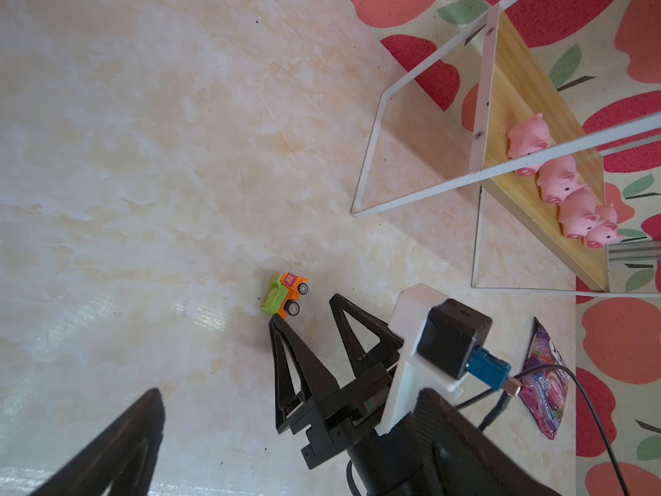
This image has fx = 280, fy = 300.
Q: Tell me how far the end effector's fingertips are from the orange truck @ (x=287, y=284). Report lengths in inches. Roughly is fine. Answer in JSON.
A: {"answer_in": 8}
